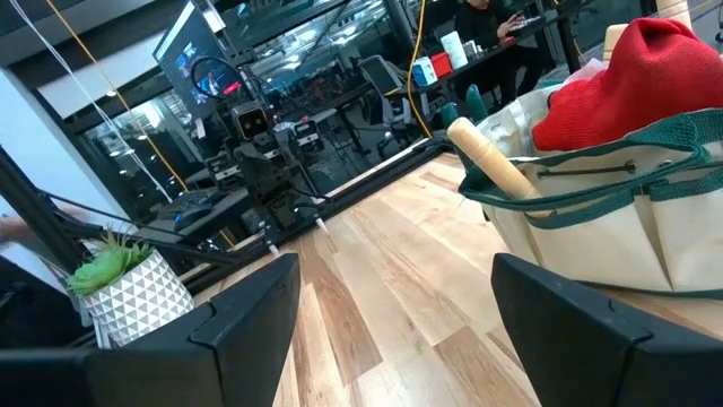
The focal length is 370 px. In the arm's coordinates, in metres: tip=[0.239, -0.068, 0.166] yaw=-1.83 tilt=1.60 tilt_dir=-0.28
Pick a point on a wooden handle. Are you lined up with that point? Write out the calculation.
Wooden handle: at (468, 139)
Where the gripper would land, going straight down: below the image
Offset right in the image ≈ 0.056 m
Offset up in the image ≈ 0.138 m
Image right, in the arm's axes = (cos(yaw), sin(yaw)) = (cos(-1.83), sin(-1.83)) = (-0.256, -0.967)
Image up, in the arm's axes = (-sin(yaw), cos(yaw)) = (0.967, -0.256)
Move = offset right × image right + offset up × image up = 0.056 × (-0.256, -0.967) + 0.138 × (0.967, -0.256) = (0.119, -0.089) m
Goal = tip + move = (0.239, -0.068) + (0.119, -0.089) = (0.358, -0.157) m
Distance to move = √(0.119² + (-0.089)²) = 0.149 m
Lined up (within 0.02 m)? 0.149 ≥ 0.02, so no
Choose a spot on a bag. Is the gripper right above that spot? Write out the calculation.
Bag: at (628, 235)
Where the gripper would land, going straight down: below the image
Offset right in the image ≈ 0.125 m
Offset up in the image ≈ 0.123 m
Image right, in the arm's axes = (cos(yaw), sin(yaw)) = (cos(-1.83), sin(-1.83)) = (-0.256, -0.967)
Image up, in the arm's axes = (-sin(yaw), cos(yaw)) = (0.967, -0.256)
Move = offset right × image right + offset up × image up = 0.125 × (-0.256, -0.967) + 0.123 × (0.967, -0.256) = (0.087, -0.152) m
Goal = tip + move = (0.239, -0.068) + (0.087, -0.152) = (0.326, -0.220) m
Distance to move = √(0.087² + (-0.152)²) = 0.175 m
Lined up (within 0.02 m)? 0.175 ≥ 0.02, so no
